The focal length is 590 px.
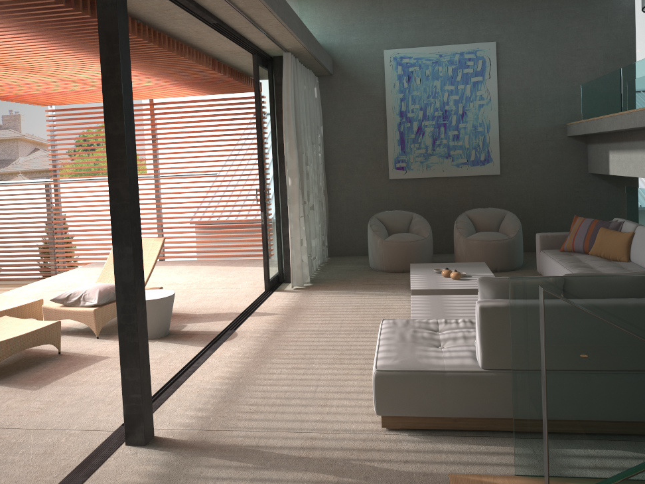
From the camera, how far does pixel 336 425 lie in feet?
11.9

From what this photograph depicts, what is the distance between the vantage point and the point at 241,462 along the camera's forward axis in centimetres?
323

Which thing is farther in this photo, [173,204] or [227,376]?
[173,204]

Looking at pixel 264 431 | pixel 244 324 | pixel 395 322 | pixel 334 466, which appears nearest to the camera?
pixel 334 466

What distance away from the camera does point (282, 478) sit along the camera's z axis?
3.06 metres

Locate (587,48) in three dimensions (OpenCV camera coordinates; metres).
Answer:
(4.01, -2.91, 8.67)

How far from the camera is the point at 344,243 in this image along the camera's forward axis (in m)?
9.64

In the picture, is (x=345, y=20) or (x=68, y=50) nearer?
(x=68, y=50)

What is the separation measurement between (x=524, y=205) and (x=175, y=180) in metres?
12.5

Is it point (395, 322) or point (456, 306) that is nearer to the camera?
point (395, 322)

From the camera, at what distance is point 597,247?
6356mm

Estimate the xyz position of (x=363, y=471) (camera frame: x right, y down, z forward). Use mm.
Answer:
(207, 1157, 3085)

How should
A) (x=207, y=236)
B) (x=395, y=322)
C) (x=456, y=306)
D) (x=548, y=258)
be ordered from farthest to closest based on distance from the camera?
(x=207, y=236) → (x=548, y=258) → (x=456, y=306) → (x=395, y=322)

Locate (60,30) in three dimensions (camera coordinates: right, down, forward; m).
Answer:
(-2.21, -1.78, 4.80)

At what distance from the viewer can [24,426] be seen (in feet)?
12.6

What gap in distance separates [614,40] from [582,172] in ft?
6.67

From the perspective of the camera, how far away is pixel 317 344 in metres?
5.17

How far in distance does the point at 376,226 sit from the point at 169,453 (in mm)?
5440

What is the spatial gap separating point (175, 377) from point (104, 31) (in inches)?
103

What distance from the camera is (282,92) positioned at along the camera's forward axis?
7410mm

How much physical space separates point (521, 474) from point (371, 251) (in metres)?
5.43

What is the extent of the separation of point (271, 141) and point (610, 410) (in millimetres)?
5646

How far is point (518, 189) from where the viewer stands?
9115 millimetres
